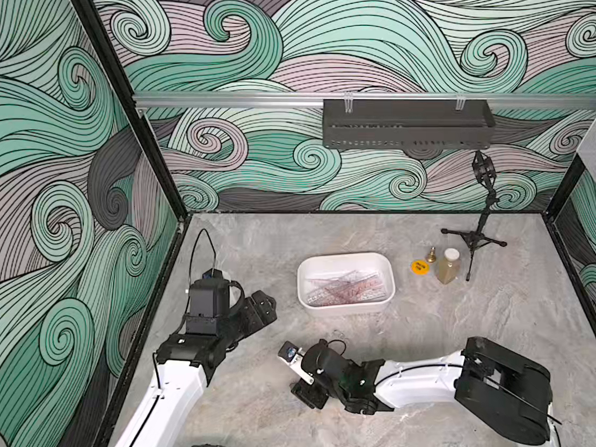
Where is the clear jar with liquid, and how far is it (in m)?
(449, 265), 1.005 m
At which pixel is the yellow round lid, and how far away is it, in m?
(418, 266), 1.100 m
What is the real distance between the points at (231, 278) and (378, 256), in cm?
41.0
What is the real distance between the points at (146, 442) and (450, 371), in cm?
38.6
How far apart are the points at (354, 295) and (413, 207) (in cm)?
38.4
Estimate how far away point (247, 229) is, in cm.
120.2
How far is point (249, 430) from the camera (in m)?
0.82
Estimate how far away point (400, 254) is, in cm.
113.5
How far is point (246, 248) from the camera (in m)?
1.16
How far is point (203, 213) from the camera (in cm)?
126.3
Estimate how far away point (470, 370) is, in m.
0.53
